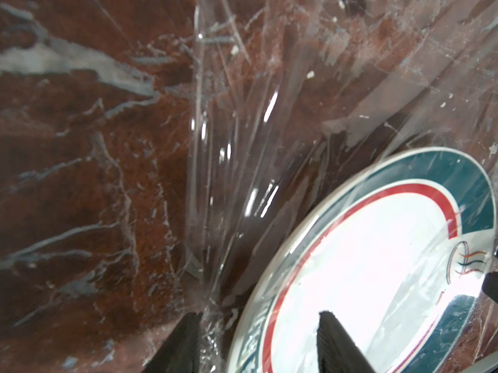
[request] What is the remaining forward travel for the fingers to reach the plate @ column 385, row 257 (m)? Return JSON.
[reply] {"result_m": 0.043}
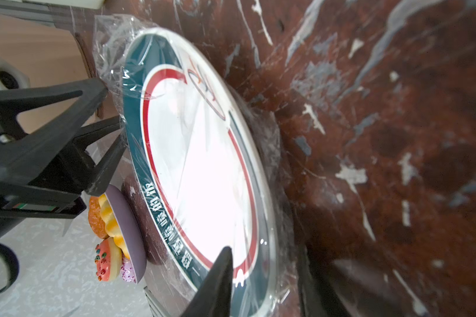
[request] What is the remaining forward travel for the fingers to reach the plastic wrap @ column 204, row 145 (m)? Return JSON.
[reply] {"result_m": 0.044}
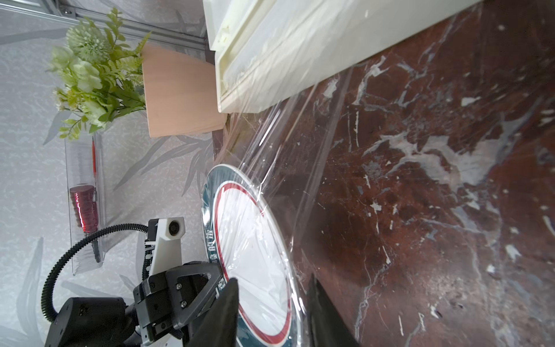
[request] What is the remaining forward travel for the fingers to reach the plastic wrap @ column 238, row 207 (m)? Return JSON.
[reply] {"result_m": 0.099}
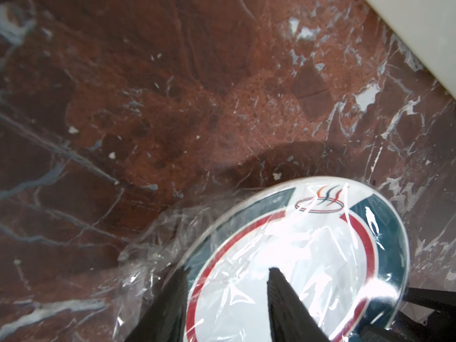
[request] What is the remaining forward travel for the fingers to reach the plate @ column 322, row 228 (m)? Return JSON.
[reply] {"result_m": 0.033}
